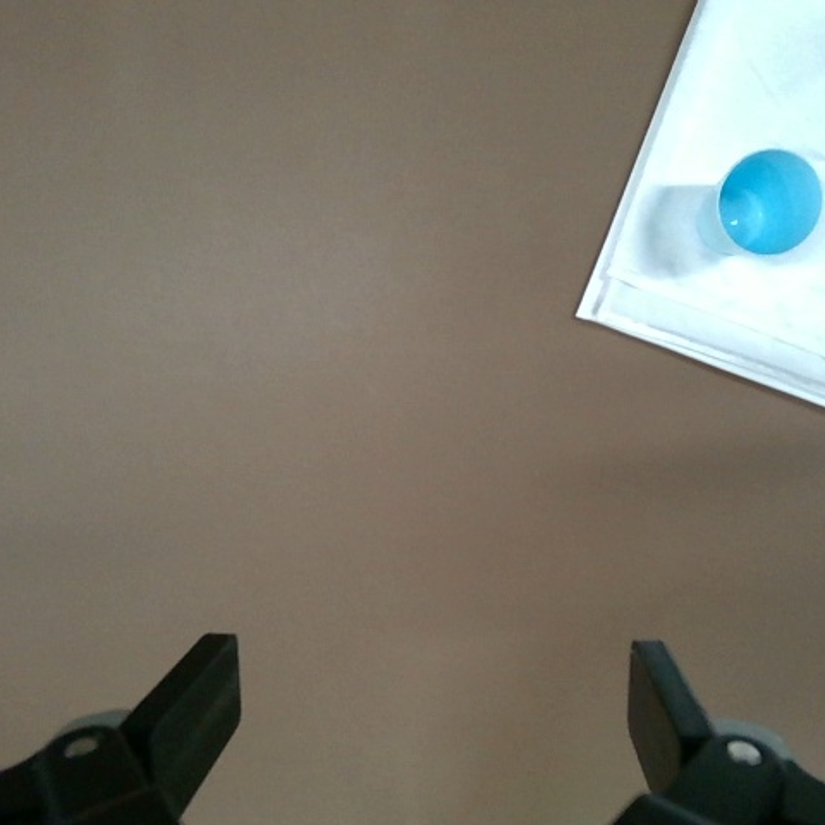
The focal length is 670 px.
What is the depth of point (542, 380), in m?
0.585
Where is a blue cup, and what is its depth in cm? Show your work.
Position in the image: (765, 207)
Edge pixels: (760, 152), (760, 253)
Apparent span = 253 - 152 = 101 px
True span: about 7.8 cm
Depth = focal length * true span / apparent span = 670 * 7.8 / 101 = 51.7 cm
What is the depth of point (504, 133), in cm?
55.6
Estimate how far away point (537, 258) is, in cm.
57.0
